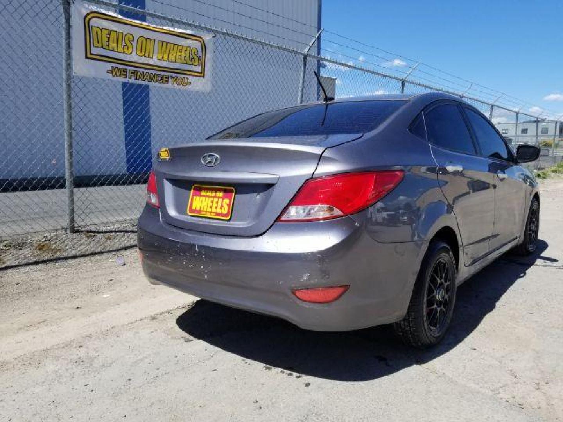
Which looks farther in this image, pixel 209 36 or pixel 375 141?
pixel 209 36

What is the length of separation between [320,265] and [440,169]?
3.90 ft

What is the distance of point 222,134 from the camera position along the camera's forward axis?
3281mm

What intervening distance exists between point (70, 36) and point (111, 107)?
8313 mm

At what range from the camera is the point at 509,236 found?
420 centimetres

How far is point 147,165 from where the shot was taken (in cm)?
1341

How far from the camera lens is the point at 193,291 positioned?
259 cm

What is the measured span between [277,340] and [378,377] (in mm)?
737

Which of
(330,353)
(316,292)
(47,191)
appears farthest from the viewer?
(47,191)

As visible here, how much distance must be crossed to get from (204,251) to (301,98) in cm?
505

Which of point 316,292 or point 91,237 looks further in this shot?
point 91,237

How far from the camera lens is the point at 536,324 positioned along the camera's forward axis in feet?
10.8

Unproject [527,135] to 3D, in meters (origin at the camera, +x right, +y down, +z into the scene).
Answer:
(9.89, -3.04, 18.39)

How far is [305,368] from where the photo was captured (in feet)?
8.65

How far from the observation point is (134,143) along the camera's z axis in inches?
528

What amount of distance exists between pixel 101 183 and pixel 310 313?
37.4 feet

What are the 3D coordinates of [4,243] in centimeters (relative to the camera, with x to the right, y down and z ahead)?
(-290, 34, 479)

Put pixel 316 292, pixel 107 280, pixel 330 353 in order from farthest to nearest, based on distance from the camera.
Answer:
pixel 107 280 > pixel 330 353 > pixel 316 292

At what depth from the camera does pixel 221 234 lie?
2.46 meters

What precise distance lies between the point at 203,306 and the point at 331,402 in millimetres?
1498

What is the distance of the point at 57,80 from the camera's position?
11.8 m

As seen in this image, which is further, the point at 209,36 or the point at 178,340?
the point at 209,36

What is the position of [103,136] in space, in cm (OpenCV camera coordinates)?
(-495, -209, 1273)
